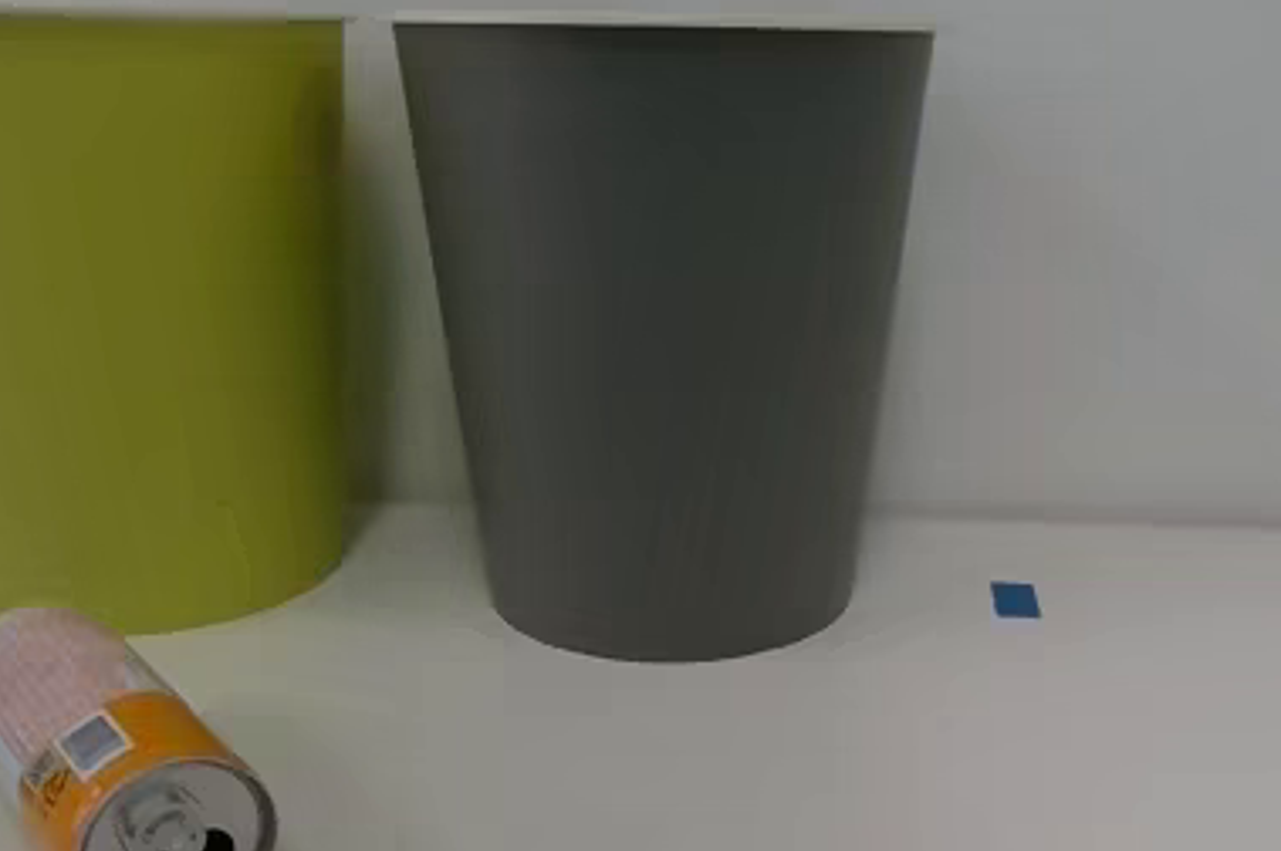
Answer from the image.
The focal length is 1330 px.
1. To put the gray bin @ (670, 339) where the light green bin @ (153, 325) is, should it go right or left in the photo?
1: right
2: left
2
2. Does the gray bin @ (670, 339) measure wider than 7.4 cm?
1: No
2: Yes
2
